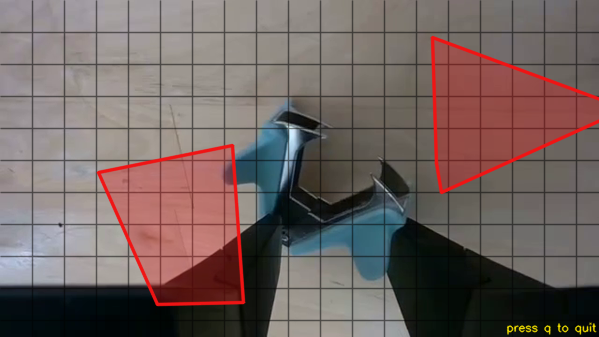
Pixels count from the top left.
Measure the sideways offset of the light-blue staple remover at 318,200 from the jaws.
Left 4 mm
